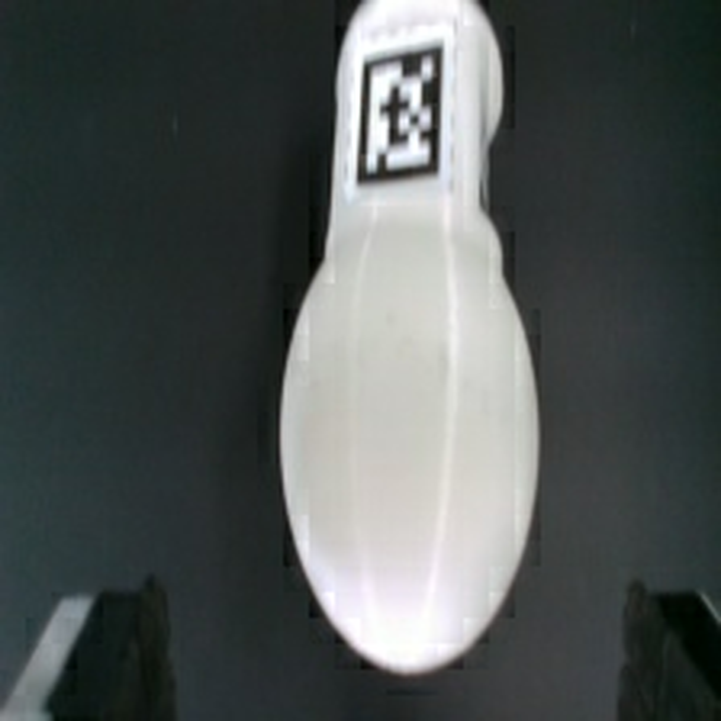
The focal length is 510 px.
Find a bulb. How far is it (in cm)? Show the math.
Position in the image: (410, 420)
Endpoints: (294, 336), (523, 336)
Span in the image = 523 − 294 = 229 px
True span ≈ 4.9 cm
Distance from the camera = focal length × true span ÷ span in the image = 510 × 4.9 ÷ 229 = 10.9 cm
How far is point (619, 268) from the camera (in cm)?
16.1
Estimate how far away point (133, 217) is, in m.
0.15
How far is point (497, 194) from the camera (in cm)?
16.1
